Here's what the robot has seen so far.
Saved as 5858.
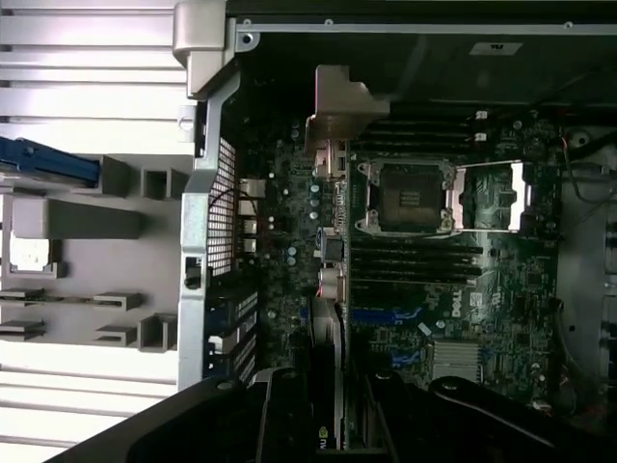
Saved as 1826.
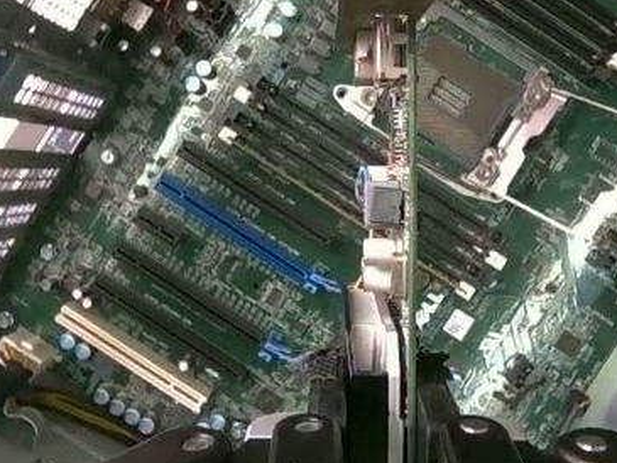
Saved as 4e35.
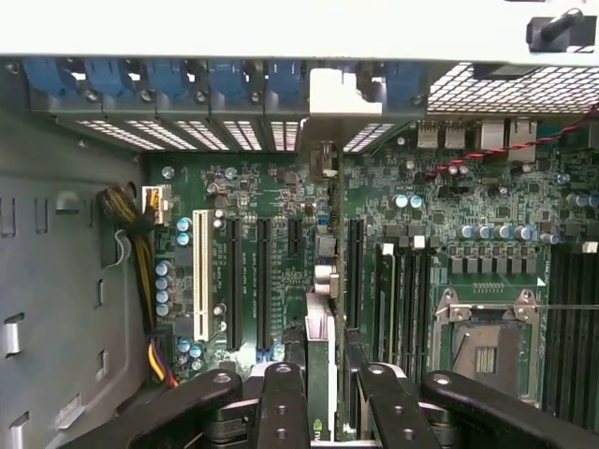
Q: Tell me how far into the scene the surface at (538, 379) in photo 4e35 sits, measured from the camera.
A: 0.262 meters
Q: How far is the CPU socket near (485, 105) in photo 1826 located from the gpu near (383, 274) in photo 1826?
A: 0.205 meters
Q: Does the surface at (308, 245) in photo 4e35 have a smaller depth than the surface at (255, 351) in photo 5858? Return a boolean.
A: true
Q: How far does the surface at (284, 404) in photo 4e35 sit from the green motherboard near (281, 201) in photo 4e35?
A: 0.173 meters
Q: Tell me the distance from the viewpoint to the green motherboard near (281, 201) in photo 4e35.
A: 0.249 meters
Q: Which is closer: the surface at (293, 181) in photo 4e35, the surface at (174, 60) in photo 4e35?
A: the surface at (174, 60) in photo 4e35
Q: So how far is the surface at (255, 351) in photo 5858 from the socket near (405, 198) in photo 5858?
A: 0.208 meters
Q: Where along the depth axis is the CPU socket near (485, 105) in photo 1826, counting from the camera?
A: 0.330 meters
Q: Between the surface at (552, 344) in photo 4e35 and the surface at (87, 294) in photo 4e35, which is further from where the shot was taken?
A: the surface at (552, 344) in photo 4e35
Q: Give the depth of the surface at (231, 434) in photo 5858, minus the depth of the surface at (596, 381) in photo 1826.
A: -0.261 meters
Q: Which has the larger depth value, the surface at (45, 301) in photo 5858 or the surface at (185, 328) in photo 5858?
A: the surface at (45, 301) in photo 5858
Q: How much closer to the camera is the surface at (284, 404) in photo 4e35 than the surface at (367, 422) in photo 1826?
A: 0.049 meters
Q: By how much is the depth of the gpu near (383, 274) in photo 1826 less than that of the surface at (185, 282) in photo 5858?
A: 0.076 meters
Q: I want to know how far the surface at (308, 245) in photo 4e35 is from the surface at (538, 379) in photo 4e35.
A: 0.192 meters
